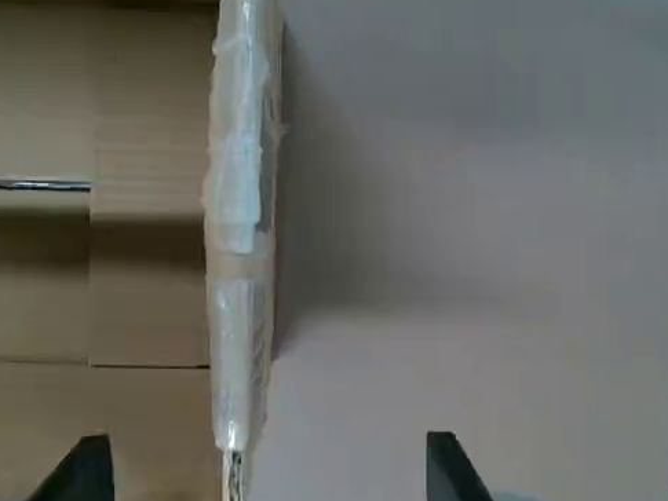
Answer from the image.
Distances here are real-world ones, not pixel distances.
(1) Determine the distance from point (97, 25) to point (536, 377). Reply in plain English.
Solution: The segment joining point (97, 25) and point (536, 377) has a length of 36.1 cm.
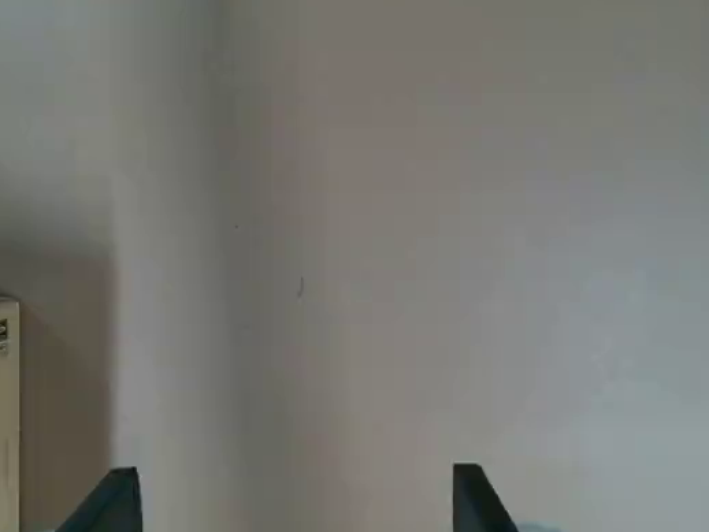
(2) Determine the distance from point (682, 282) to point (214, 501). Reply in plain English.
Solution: The segment joining point (682, 282) and point (214, 501) has a length of 58.2 cm.
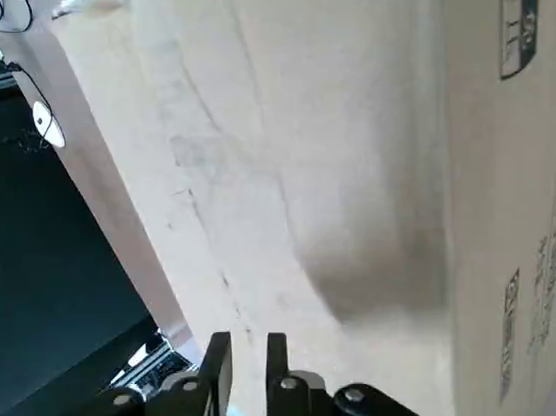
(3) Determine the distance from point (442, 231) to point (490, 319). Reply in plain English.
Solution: The segment joining point (442, 231) and point (490, 319) has a length of 6.8 cm.
